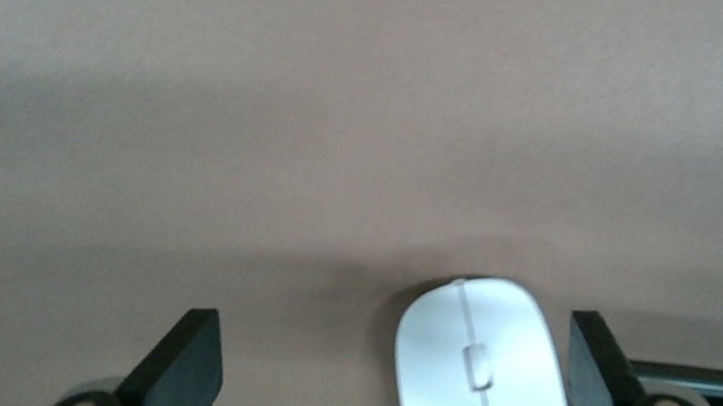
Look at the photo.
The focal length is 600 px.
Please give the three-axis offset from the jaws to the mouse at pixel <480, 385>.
Roughly 2.7 cm right, 3.3 cm down and 3.8 cm forward.
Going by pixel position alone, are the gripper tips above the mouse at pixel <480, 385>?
Yes.
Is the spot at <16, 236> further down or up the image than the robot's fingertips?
In the image, the spot at <16, 236> appears further up.
